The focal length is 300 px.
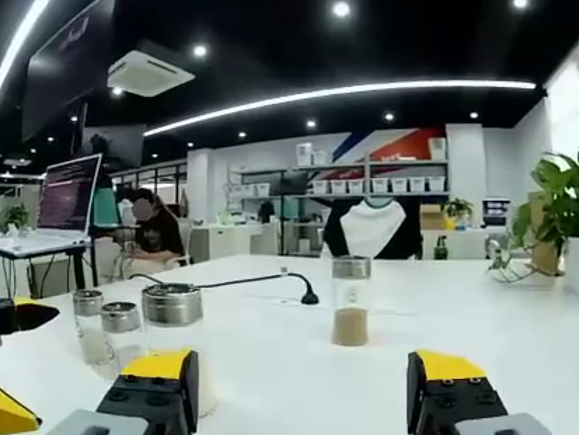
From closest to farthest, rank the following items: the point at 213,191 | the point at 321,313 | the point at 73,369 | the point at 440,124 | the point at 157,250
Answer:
the point at 73,369, the point at 321,313, the point at 157,250, the point at 440,124, the point at 213,191

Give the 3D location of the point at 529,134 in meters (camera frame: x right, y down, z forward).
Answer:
(3.875, -1.390, 3.500)

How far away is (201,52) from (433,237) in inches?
121.65

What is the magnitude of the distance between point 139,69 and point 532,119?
5532 mm

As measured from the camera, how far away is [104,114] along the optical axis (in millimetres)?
4097

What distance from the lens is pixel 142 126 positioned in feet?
6.502

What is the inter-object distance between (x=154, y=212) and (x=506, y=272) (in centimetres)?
232.6

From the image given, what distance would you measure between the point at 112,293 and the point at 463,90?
5086 mm

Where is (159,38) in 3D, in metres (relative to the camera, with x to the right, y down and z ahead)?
(-1.457, -1.968, 2.601)

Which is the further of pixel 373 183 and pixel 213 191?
pixel 213 191

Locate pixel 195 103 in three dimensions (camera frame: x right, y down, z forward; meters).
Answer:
(-1.561, -1.883, 4.461)

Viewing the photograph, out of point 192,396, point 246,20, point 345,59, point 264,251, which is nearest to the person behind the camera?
point 192,396

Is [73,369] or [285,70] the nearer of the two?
[73,369]

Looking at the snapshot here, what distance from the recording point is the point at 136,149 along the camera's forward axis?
1.907 m

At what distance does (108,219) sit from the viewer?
5.679 ft

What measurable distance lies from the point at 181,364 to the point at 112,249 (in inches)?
94.26

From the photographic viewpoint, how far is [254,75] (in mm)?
3795

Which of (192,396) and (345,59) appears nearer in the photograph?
(192,396)

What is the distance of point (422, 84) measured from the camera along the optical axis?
10.966 feet

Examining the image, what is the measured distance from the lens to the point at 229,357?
35.8 cm

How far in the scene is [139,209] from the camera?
2.155m

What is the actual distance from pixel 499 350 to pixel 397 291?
353 millimetres

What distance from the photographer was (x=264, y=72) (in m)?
3.724
